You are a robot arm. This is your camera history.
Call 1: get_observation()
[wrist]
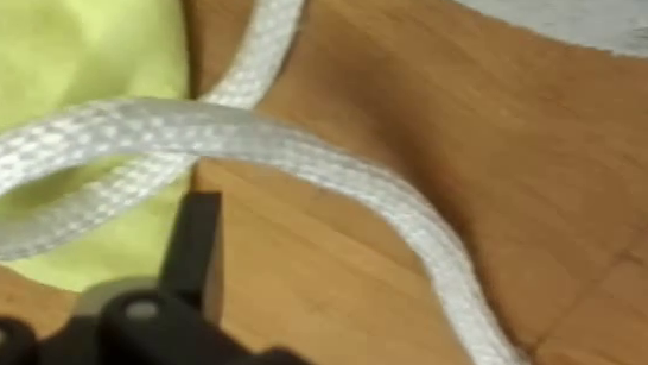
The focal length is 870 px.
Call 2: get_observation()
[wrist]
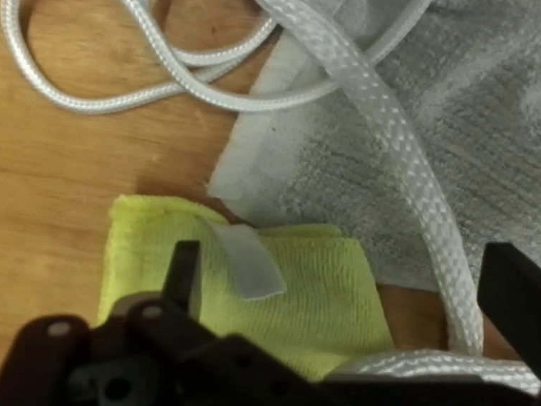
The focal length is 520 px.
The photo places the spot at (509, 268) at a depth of 0.147 m.
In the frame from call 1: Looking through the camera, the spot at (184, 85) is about 0.267 m away.
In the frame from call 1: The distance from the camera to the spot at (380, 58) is 0.259 m.
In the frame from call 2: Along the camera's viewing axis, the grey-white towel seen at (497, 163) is 0.203 m out.
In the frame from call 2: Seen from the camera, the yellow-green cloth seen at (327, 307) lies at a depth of 0.193 m.
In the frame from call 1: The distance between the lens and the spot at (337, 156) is 0.237 m.
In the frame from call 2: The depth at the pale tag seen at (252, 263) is 0.191 m.
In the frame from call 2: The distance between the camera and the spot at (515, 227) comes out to 0.206 m.
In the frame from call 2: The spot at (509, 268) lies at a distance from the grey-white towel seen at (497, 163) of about 0.068 m.
